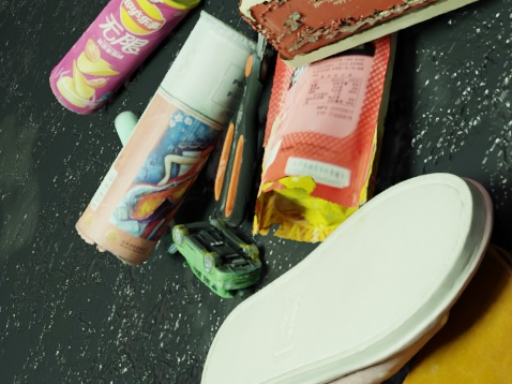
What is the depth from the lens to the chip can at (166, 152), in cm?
83.8
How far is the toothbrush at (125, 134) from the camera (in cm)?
93.2
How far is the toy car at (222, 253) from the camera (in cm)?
77.0
